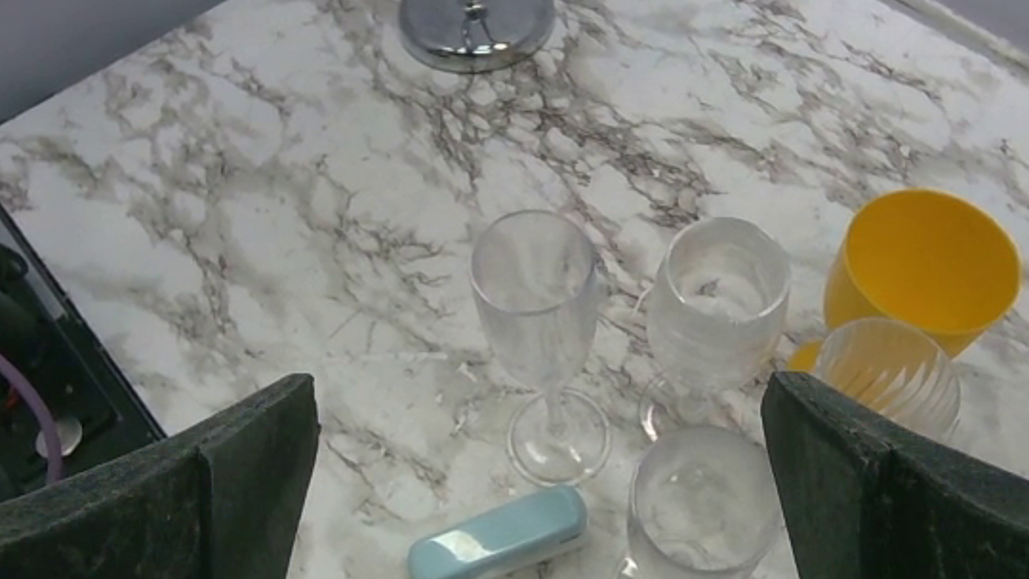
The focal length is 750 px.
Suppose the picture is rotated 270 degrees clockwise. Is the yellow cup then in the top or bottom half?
top
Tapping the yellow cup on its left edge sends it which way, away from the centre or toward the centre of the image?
away from the centre
